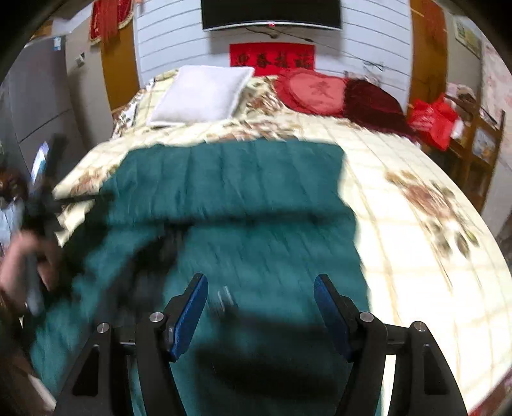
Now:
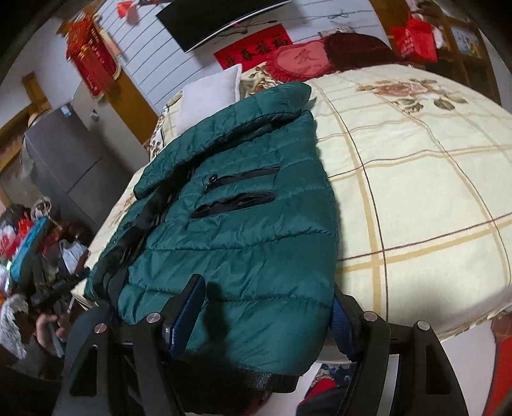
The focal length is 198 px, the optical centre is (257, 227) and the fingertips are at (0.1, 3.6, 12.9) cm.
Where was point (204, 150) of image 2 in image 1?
[205, 217]
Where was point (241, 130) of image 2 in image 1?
[268, 211]
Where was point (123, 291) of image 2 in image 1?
out of view
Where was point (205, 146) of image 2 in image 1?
[208, 212]
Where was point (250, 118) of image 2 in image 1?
[287, 200]
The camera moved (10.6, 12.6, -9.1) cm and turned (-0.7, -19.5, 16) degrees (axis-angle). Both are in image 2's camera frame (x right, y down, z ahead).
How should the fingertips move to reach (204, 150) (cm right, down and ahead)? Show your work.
Same point in image 1: (205, 217)
Lens distortion: too large to triangulate
Depth by eye: about 31.4 cm
Right of the camera: about -9.1 cm
Down from the camera: about -13.2 cm
From the fingertips = (right, down, depth) - fingertips = (-9.1, -13.2, 31.4) - (0.1, 3.6, 12.9) = (-9.2, -16.8, 18.5) cm
Is that point where the fingertips would close? no
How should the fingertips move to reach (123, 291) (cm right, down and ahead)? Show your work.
Same point in image 1: out of view, so can't triangulate
Depth by eye: about 17.8 cm
Right of the camera: about -15.2 cm
Down from the camera: about 7.3 cm
From the fingertips = (right, down, depth) - fingertips = (-15.2, 7.3, 17.8) - (0.1, 3.6, 12.9) = (-15.3, 3.7, 4.9) cm
Is that point where the fingertips would close? no
